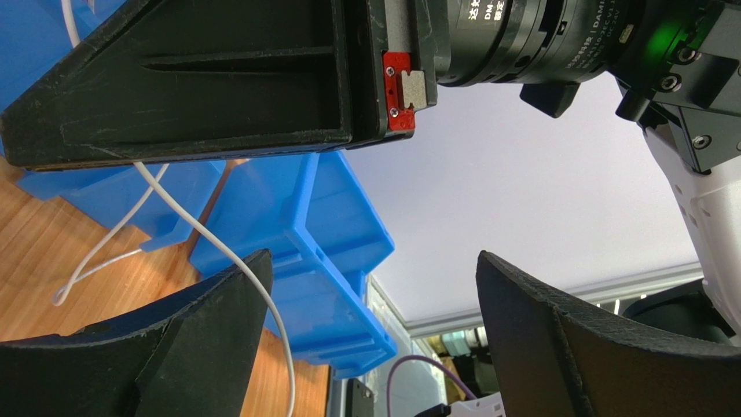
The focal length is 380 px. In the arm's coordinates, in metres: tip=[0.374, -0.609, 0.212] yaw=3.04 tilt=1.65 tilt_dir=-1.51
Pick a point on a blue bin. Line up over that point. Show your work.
Blue bin: pixel (292, 209)
Going straight down, the gripper lands at: (58, 359)
Error right in the picture ≈ 0.031 m
Error up in the picture ≈ 0.109 m
Picture right, in the arm's axes = (cos(yaw), sin(yaw)) = (cos(3.04), sin(3.04)) = (-0.995, 0.101)
Picture up, in the arm's axes = (-sin(yaw), cos(yaw)) = (-0.101, -0.995)
Move = error right × picture right + error up × picture up = 0.031 × (-0.995, 0.101) + 0.109 × (-0.101, -0.995) = (-0.042, -0.105) m
Target = tip + move = (0.374, -0.609) + (-0.042, -0.105) = (0.332, -0.714) m
Distance to move = √((-0.042)² + (-0.105)²) = 0.113 m
Lined up before the move (within 0.02 m)? 0.113 ≥ 0.02, so no
